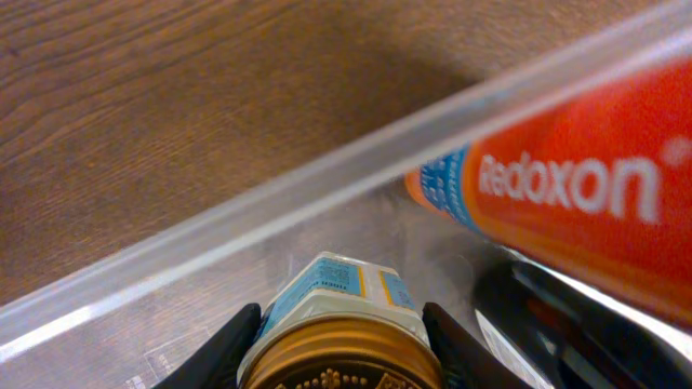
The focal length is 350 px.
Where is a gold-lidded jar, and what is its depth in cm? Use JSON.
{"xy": [340, 350], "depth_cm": 5.8}
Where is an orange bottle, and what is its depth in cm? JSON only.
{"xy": [570, 187], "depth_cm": 5.7}
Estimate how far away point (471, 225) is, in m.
0.090
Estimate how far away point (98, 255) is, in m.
0.145
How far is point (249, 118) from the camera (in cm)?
14.0
